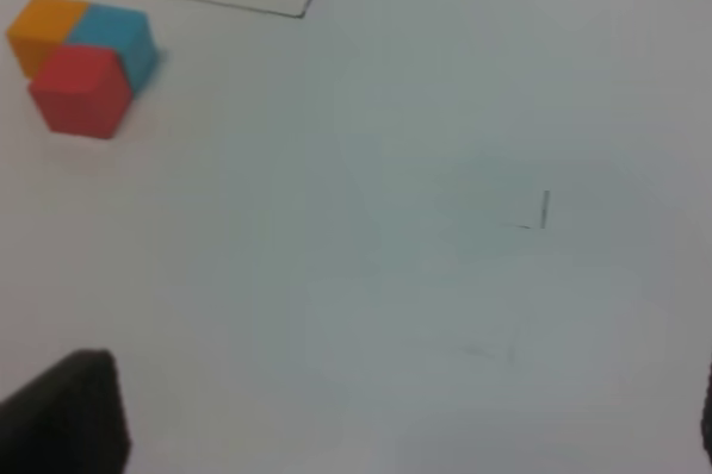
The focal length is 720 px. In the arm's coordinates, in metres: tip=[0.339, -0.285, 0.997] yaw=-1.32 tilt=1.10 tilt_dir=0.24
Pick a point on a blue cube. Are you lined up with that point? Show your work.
Blue cube: at (117, 29)
Where the gripper would land if lowered vertically: below the picture
Error right in the picture ≈ -0.161 m
Error up in the picture ≈ 0.342 m
Picture right, in the arm's axes = (cos(yaw), sin(yaw)) = (cos(-1.32), sin(-1.32)) = (0.248, -0.969)
Picture up, in the arm's axes = (-sin(yaw), cos(yaw)) = (0.969, 0.248)
Move = error right · picture right + error up · picture up = -0.161 · (0.248, -0.969) + 0.342 · (0.969, 0.248) = (0.291, 0.241) m
Goal = tip + move = (0.339, -0.285) + (0.291, 0.241) = (0.630, -0.044) m
Distance to move = √(0.291² + 0.241²) = 0.378 m
Lined up (within 0.02 m)? 0.378 ≥ 0.02, so no
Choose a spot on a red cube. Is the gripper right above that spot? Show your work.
Red cube: at (80, 92)
Where the gripper would land if lowered vertically: below the picture
Error right in the picture ≈ -0.172 m
Error up in the picture ≈ 0.285 m
Picture right, in the arm's axes = (cos(yaw), sin(yaw)) = (cos(-1.32), sin(-1.32)) = (0.248, -0.969)
Picture up, in the arm's axes = (-sin(yaw), cos(yaw)) = (0.969, 0.248)
Move = error right · picture right + error up · picture up = -0.172 · (0.248, -0.969) + 0.285 · (0.969, 0.248) = (0.234, 0.237) m
Goal = tip + move = (0.339, -0.285) + (0.234, 0.237) = (0.573, -0.048) m
Distance to move = √(0.234² + 0.237²) = 0.333 m
Lined up (within 0.02 m)? 0.333 ≥ 0.02, so no
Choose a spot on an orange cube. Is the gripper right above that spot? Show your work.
Orange cube: at (43, 24)
Where the gripper would land if lowered vertically: below the picture
Error right in the picture ≈ -0.206 m
Error up in the picture ≈ 0.340 m
Picture right, in the arm's axes = (cos(yaw), sin(yaw)) = (cos(-1.32), sin(-1.32)) = (0.248, -0.969)
Picture up, in the arm's axes = (-sin(yaw), cos(yaw)) = (0.969, 0.248)
Move = error right · picture right + error up · picture up = -0.206 · (0.248, -0.969) + 0.340 · (0.969, 0.248) = (0.278, 0.284) m
Goal = tip + move = (0.339, -0.285) + (0.278, 0.284) = (0.617, -0.001) m
Distance to move = √(0.278² + 0.284²) = 0.397 m
Lined up (within 0.02 m)? 0.397 ≥ 0.02, so no
